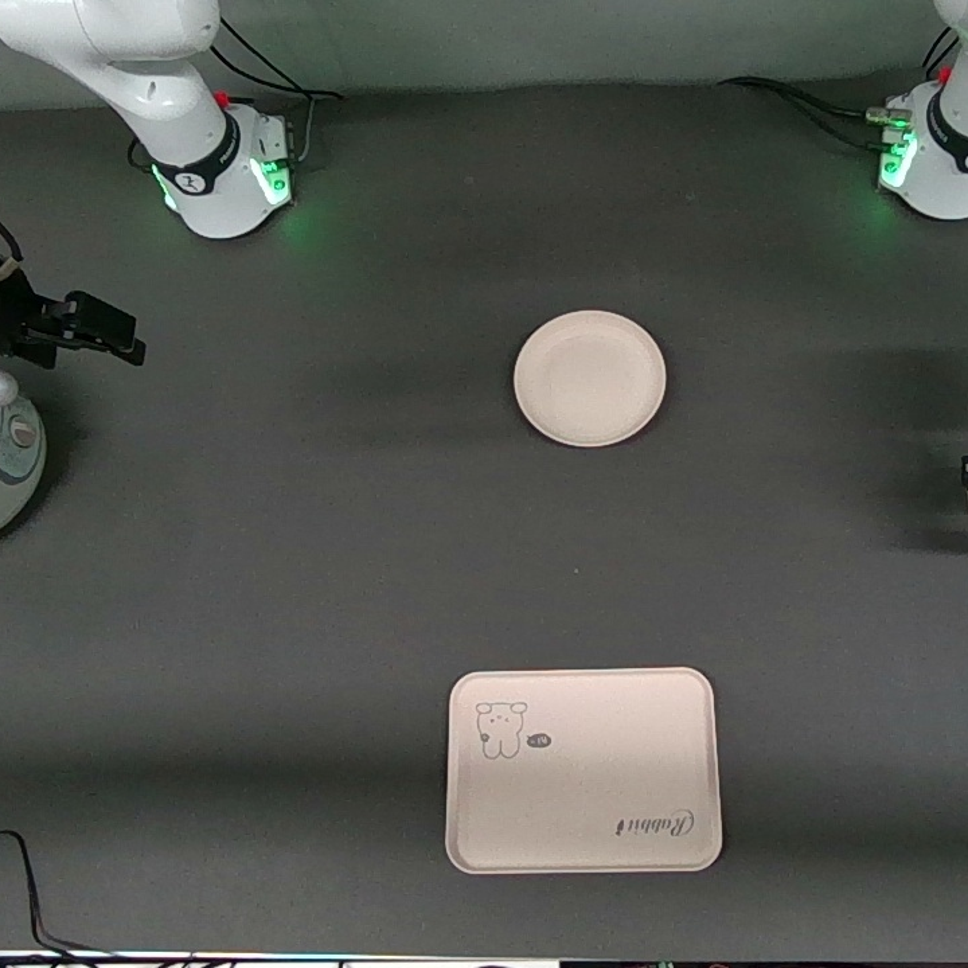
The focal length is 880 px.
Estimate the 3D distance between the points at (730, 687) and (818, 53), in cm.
93.0
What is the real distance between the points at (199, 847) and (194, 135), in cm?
86.0
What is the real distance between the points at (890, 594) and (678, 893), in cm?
42.1
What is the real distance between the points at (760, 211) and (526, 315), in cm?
36.7
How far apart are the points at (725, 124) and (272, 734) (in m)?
1.042
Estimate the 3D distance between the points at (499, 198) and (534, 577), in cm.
56.1
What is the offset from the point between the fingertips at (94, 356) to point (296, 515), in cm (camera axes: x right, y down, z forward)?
7.0, 15.1, 34.9
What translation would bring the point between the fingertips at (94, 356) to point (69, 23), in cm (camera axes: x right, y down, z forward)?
-11.6, -37.9, 16.5
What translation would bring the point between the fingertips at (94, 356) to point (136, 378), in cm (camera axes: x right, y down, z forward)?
-17.1, -3.3, 42.6
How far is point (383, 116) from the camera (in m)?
1.334
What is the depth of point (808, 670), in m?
1.020
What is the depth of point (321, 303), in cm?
122.4
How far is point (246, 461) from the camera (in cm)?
114.7
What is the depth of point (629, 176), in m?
1.266
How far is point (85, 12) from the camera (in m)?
0.923
